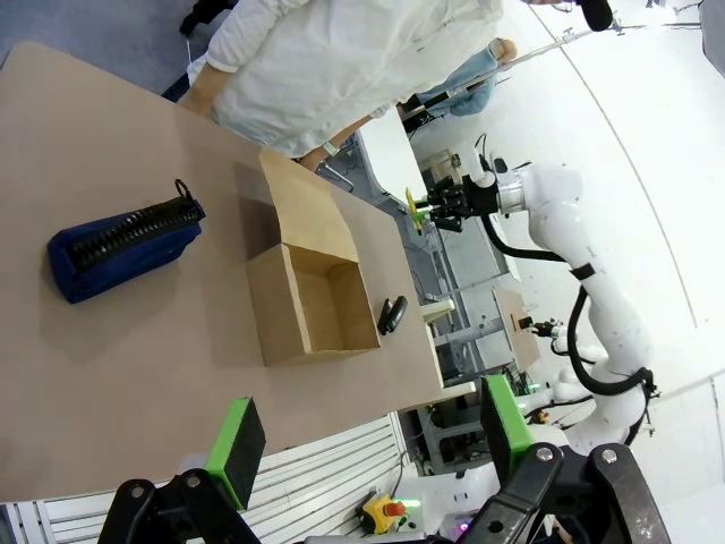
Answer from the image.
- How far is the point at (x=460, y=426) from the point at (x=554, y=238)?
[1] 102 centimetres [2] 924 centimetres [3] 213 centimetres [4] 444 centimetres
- [3] 213 centimetres
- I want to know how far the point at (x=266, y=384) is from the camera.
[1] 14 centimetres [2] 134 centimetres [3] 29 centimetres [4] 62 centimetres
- [4] 62 centimetres
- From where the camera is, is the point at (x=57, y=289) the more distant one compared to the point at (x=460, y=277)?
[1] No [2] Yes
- [1] No
